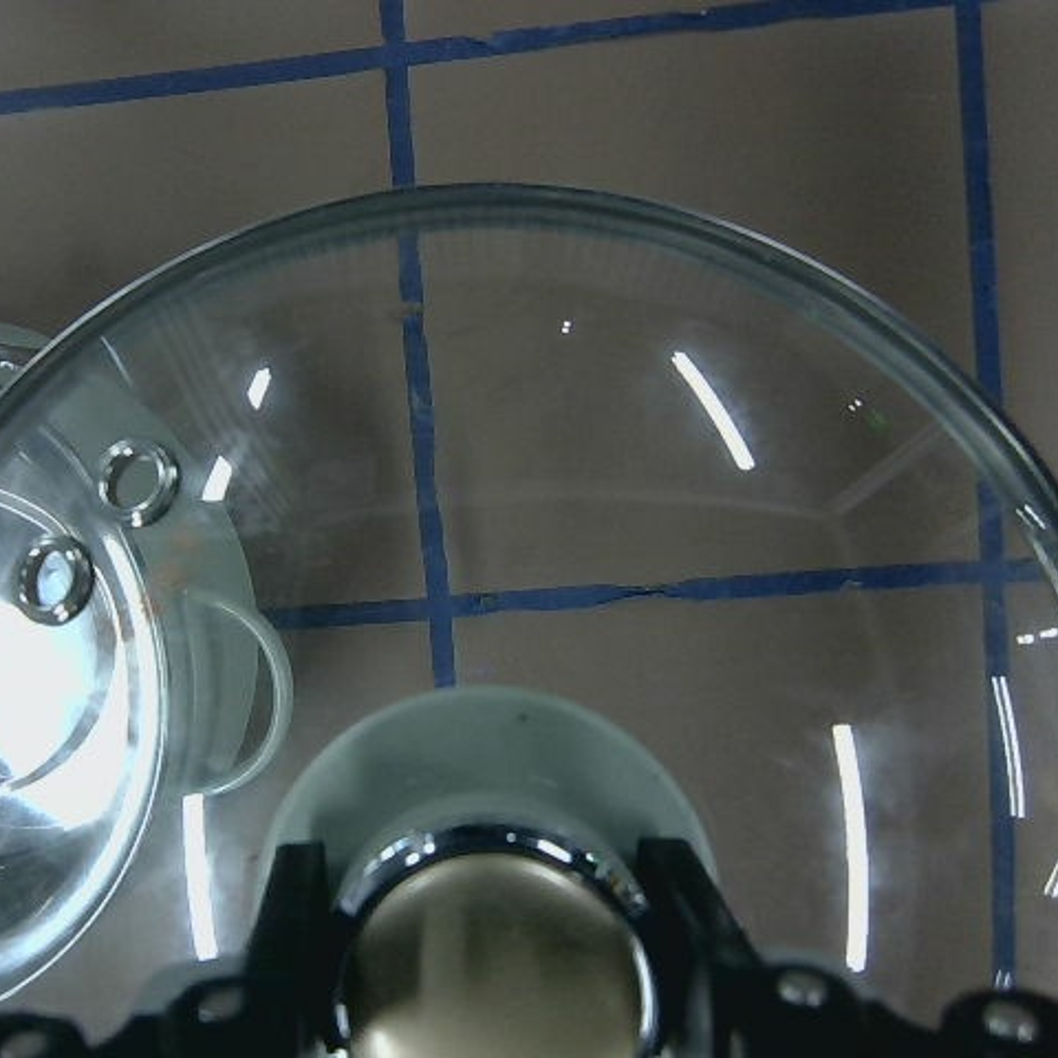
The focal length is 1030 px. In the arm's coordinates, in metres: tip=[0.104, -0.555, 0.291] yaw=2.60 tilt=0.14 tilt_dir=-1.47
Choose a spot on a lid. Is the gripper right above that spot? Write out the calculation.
Lid: at (578, 461)
Where the gripper would land: (478, 898)
Gap right in the image ≈ 0.040 m
Gap up in the image ≈ 0.085 m
Image right, in the arm's axes = (cos(yaw), sin(yaw)) = (cos(2.60), sin(2.60)) = (-0.857, 0.516)
Image up, in the arm's axes = (-sin(yaw), cos(yaw)) = (-0.516, -0.857)
Move = gap right × image right + gap up × image up = 0.040 × (-0.857, 0.516) + 0.085 × (-0.516, -0.857) = (-0.078, -0.052) m
Goal = tip + move = (0.104, -0.555) + (-0.078, -0.052) = (0.026, -0.607) m
Distance to move = √((-0.078)² + (-0.052)²) = 0.094 m
Lined up (within 0.02 m)? 0.094 ≥ 0.02, so no
